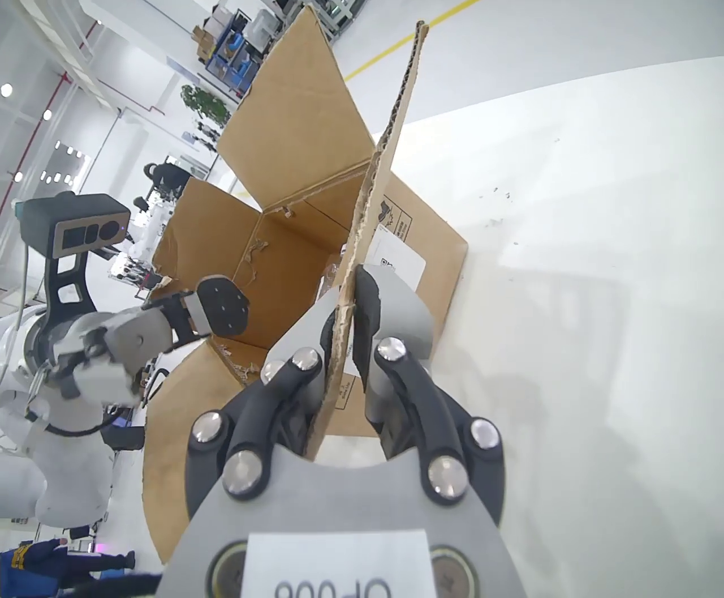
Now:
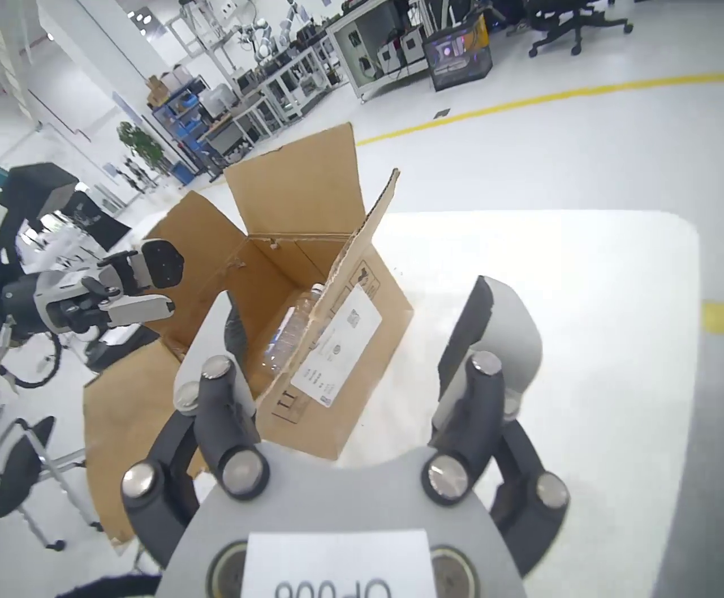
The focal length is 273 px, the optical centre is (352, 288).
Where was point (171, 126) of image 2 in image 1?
[226, 76]
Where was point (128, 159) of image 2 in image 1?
[199, 123]
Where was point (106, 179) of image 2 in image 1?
[187, 148]
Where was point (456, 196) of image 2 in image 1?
[567, 66]
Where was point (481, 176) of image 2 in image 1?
[602, 29]
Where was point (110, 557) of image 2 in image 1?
hidden
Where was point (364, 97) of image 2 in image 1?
out of view
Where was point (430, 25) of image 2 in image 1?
out of view
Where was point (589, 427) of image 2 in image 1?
out of view
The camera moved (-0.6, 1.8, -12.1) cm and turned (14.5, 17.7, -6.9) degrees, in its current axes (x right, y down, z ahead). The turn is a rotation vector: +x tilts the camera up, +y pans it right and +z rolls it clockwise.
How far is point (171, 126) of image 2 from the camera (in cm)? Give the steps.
In image 1: (226, 76)
Lens distortion: too large to triangulate
Depth by eye ≈ 538.2 cm
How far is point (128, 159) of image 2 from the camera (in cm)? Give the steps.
In image 1: (199, 123)
Lens distortion: too large to triangulate
Depth by eye ≈ 614.2 cm
